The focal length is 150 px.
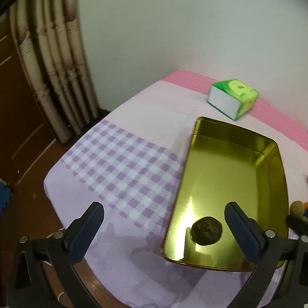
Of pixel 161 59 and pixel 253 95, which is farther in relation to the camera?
pixel 161 59

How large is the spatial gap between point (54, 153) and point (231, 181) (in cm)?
118.6

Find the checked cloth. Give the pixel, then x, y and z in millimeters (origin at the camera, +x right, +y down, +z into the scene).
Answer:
[122,166], at (-55, 21, 251)

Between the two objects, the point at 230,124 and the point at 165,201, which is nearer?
the point at 165,201

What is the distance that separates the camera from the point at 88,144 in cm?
28.4

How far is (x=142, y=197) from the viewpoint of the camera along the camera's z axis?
0.703 feet

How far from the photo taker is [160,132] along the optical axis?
0.297 m

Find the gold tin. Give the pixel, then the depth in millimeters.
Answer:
[272, 151], 222 millimeters

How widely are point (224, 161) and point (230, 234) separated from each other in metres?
0.134

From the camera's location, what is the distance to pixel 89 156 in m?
0.267

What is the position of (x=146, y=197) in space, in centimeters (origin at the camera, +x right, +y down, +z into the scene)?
(-1.1, 6.6, 21.4)

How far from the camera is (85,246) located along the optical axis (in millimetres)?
71

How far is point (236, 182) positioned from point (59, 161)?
34.8cm

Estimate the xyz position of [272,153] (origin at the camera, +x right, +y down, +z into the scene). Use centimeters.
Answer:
(23.7, -0.4, 22.2)

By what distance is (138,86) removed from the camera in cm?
72.3

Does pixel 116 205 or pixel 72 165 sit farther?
pixel 72 165

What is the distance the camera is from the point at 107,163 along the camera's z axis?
0.837ft

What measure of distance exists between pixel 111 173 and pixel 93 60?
875 millimetres

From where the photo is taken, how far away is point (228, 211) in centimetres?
9.3
